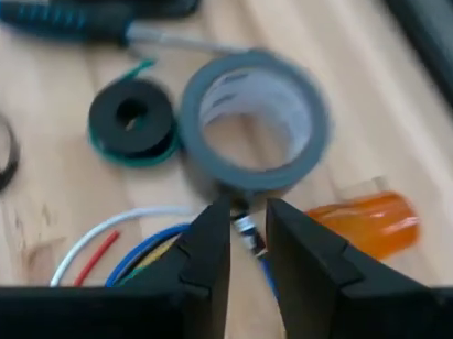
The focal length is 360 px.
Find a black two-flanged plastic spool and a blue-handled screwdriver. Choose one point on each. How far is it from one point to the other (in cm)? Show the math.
Black two-flanged plastic spool: pixel (132, 137), depth: about 27.4 cm
Blue-handled screwdriver: pixel (64, 21), depth: about 31.1 cm
Offset across the image: about 12.4 cm
Depth offset = 31.1 - 27.4 = 3.7 cm
Distance = sqrt(offset across the image^2 + depth offset^2) = sqrt(12.4^2 + 3.7^2) = 12.9 cm
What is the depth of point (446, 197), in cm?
31.0
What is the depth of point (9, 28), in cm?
31.9
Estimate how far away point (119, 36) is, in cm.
33.0
